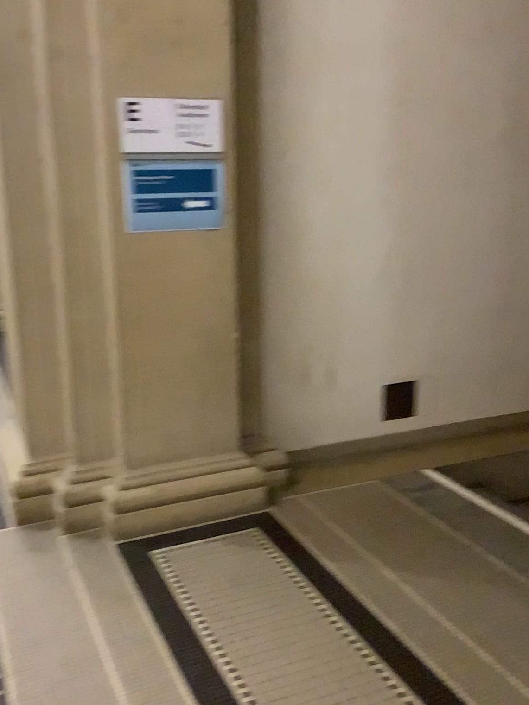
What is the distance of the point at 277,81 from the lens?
3.42m

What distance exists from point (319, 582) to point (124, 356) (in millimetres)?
1204

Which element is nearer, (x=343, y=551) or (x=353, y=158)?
(x=343, y=551)

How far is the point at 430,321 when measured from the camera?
161 inches

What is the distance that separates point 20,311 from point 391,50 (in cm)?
218

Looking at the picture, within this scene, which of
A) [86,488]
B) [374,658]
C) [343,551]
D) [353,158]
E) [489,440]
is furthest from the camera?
[489,440]

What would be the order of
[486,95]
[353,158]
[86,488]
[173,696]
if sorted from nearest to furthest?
1. [173,696]
2. [86,488]
3. [353,158]
4. [486,95]

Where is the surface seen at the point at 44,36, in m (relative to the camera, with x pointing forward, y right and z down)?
(2.94, -0.88, -1.27)

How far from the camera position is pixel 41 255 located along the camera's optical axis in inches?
125

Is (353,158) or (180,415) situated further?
(353,158)

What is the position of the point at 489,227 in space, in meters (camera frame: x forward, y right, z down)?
(4.10, 1.24, -0.69)

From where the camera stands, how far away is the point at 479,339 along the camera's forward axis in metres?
4.25

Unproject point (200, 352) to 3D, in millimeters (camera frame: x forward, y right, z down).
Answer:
(3246, -280, 2)

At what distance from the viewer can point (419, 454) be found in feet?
13.6

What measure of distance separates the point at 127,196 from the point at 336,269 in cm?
124

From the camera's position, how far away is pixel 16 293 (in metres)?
3.22

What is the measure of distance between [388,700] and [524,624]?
0.64 metres

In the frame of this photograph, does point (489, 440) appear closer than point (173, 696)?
No

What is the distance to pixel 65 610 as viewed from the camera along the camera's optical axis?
2.64 metres

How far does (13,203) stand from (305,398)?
5.62 feet

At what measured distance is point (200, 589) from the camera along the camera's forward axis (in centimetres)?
278

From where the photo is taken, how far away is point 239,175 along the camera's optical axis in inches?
131

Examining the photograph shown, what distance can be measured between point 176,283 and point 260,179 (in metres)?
0.72
